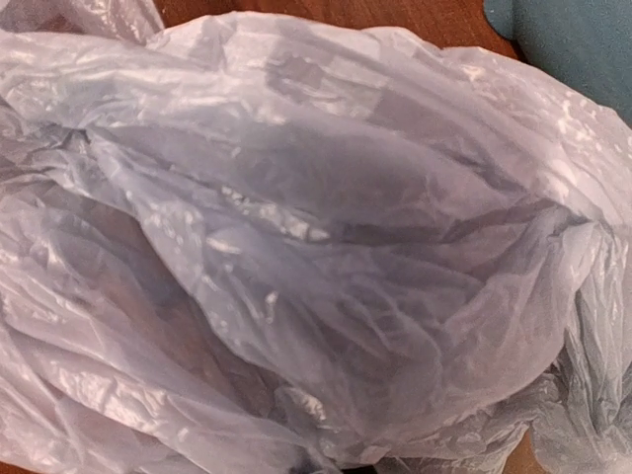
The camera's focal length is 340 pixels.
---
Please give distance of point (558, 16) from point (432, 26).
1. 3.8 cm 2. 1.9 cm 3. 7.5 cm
3

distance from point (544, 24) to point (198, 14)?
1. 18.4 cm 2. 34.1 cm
1

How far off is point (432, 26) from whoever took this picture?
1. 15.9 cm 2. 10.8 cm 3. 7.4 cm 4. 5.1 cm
1

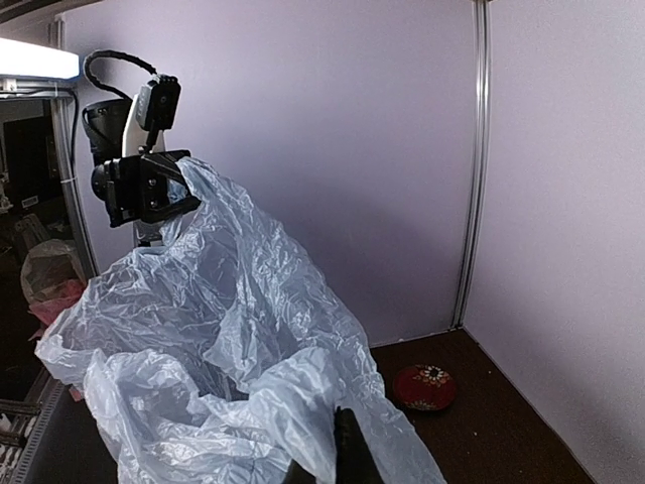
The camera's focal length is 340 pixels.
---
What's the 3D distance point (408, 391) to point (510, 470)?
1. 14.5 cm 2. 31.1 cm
2

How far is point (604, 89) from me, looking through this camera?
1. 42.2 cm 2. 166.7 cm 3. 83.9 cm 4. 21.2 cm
1

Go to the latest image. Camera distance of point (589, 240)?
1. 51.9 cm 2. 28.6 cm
1

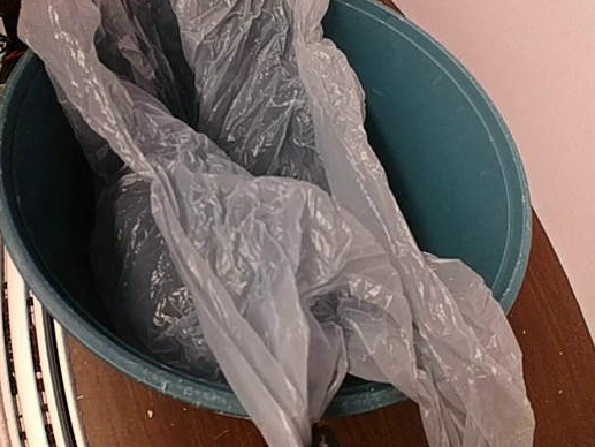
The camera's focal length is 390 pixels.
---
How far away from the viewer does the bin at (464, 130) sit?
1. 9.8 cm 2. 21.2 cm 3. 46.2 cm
2

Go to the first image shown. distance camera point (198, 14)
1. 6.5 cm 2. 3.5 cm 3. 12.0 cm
3

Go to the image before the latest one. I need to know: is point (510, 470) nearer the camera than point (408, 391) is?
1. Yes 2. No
1

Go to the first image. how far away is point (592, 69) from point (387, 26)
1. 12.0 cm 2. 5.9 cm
1

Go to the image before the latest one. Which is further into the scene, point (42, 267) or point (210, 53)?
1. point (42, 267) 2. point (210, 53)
1

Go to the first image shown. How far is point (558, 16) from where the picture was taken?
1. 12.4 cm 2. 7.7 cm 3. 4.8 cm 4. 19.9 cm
1

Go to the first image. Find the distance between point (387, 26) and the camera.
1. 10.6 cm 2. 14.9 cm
2

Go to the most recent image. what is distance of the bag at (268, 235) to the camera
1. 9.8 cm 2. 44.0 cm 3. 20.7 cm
1

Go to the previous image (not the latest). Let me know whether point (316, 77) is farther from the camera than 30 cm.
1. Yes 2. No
1

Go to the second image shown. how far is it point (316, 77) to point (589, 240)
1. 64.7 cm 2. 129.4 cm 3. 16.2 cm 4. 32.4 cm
1

